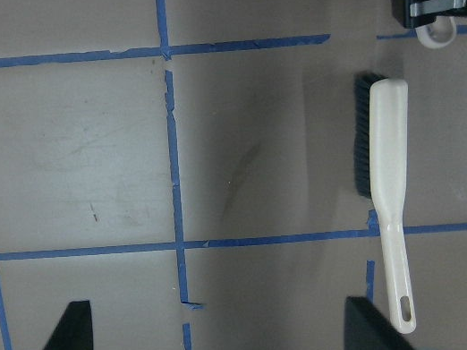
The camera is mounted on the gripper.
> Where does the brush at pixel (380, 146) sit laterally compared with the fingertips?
right 19.3 centimeters
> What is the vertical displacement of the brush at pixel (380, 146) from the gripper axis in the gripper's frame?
up 4.2 centimeters
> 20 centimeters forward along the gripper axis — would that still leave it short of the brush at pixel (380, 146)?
yes
